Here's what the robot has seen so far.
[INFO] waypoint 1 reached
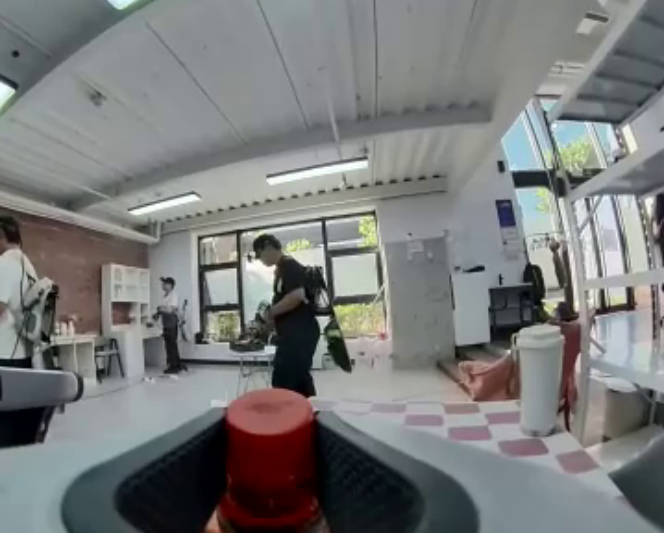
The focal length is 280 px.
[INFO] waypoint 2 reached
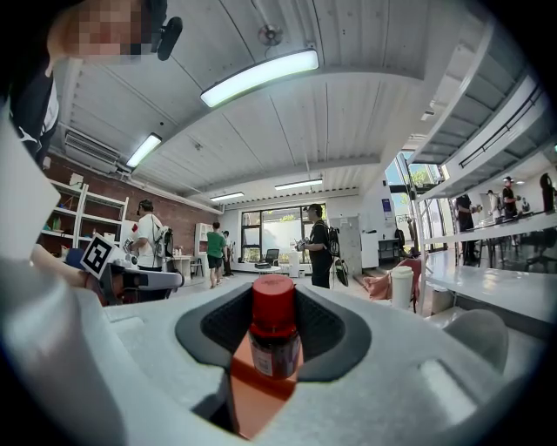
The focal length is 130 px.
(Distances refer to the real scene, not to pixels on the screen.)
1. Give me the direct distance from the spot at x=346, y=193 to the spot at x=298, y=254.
2.6 metres
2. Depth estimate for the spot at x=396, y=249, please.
3.3 metres
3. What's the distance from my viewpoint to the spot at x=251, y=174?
3.2 metres
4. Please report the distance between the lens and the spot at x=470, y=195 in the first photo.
4.4 metres
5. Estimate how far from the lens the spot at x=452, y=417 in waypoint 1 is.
0.6 metres
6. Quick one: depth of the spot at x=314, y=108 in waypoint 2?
1.5 metres
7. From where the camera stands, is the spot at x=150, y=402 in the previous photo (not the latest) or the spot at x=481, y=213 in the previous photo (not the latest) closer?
the spot at x=150, y=402 in the previous photo (not the latest)
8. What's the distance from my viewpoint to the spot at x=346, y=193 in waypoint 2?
4.1 metres
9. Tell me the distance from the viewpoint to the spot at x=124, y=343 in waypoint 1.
3.5 metres
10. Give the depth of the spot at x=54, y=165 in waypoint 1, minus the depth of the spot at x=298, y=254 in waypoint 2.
-1.8 metres
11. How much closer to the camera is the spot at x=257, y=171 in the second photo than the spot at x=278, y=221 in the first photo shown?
1.5 metres
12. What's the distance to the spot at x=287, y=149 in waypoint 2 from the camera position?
2.4 metres
